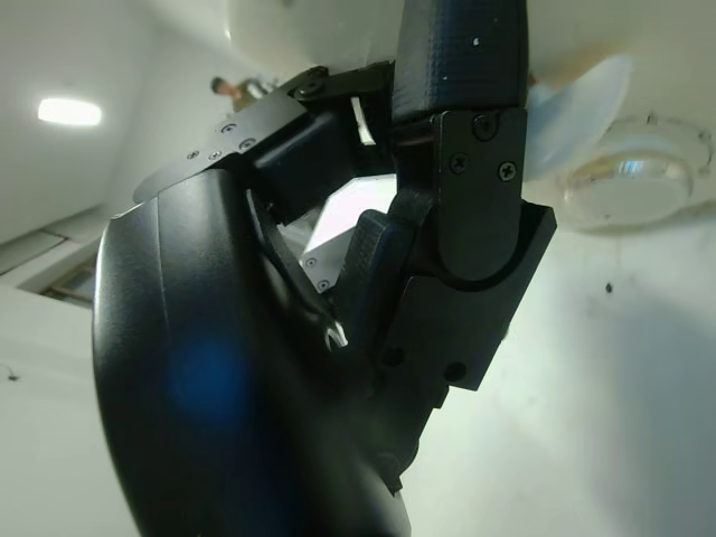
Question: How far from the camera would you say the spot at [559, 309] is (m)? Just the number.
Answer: 0.152

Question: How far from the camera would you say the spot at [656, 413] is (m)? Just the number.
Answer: 0.109

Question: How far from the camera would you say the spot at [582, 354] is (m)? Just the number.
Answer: 0.137

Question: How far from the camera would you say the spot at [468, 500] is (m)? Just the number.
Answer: 0.162

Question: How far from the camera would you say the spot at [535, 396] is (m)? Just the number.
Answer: 0.149

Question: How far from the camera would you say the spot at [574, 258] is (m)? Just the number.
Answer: 0.153

